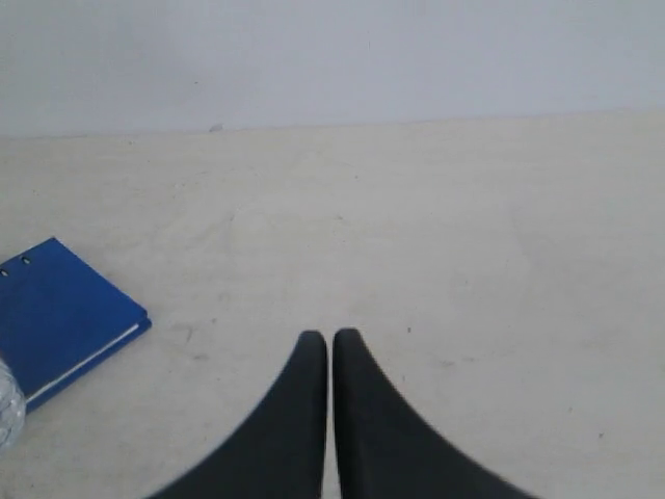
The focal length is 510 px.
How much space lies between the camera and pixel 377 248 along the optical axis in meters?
0.447

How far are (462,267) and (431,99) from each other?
11.62 inches

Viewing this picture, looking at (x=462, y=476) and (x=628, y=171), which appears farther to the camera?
(x=628, y=171)

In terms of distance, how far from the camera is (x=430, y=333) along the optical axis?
1.187ft

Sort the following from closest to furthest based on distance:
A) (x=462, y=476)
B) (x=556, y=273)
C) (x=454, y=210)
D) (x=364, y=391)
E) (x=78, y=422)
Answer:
(x=462, y=476) → (x=364, y=391) → (x=78, y=422) → (x=556, y=273) → (x=454, y=210)

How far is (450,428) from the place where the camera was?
0.300 m

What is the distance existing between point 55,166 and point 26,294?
28.2 centimetres

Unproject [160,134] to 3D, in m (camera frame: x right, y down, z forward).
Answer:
(-0.233, -0.129, 0.705)

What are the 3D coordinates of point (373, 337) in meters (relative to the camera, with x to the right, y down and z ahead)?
(0.030, 0.077, 0.363)

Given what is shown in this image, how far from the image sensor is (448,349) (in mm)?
348

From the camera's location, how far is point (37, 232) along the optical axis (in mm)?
521

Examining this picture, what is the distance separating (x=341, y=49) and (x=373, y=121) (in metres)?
0.099

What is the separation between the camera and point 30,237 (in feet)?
1.689

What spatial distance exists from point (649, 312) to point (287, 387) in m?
0.356

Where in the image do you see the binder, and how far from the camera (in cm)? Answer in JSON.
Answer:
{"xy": [57, 306], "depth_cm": 40.2}

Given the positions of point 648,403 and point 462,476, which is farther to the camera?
point 648,403

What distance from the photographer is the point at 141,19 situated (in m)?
0.612

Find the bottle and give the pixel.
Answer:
[8, 409]

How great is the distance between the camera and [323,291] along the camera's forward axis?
1.338ft
